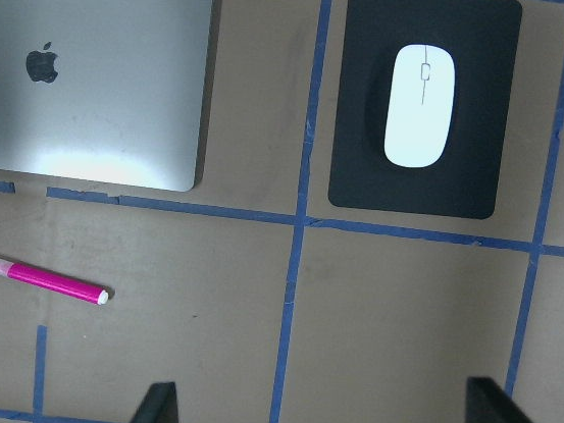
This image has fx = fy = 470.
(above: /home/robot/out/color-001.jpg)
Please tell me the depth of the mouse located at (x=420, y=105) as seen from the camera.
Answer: 434 millimeters
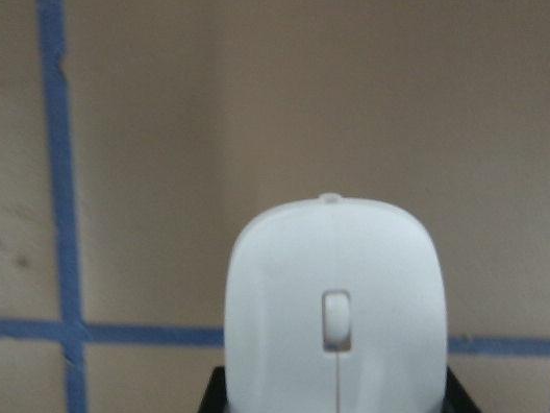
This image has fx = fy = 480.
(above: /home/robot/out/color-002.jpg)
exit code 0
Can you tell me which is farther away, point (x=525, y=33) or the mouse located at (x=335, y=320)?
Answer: Point (x=525, y=33)
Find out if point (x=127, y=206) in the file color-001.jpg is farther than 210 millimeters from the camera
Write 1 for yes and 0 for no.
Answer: 1
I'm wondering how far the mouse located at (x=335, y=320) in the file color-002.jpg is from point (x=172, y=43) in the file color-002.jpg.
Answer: 133 millimeters
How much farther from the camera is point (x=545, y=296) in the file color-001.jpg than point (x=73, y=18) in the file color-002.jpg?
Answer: 282 millimeters
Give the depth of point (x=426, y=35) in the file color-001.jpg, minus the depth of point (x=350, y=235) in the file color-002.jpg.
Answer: 330 millimeters
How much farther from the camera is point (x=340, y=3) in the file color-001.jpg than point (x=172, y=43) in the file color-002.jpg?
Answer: 249 millimeters
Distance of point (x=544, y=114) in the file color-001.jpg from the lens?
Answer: 457 millimeters
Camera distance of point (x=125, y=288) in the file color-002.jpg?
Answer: 220 millimeters
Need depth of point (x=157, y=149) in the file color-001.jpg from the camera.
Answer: 454 millimeters
